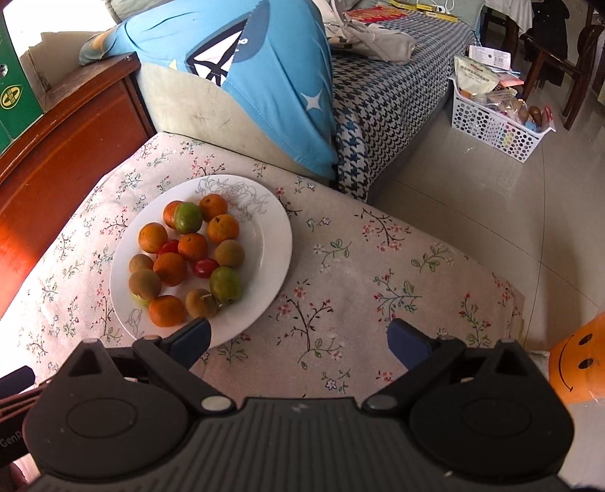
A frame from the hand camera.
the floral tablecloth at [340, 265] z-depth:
0.26 meters
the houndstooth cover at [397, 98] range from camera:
0.45 meters
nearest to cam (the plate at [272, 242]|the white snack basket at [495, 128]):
The plate
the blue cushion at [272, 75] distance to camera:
0.22 meters
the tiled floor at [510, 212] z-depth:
0.68 meters
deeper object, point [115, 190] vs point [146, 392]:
Point [115, 190]
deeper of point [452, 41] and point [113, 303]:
Point [452, 41]
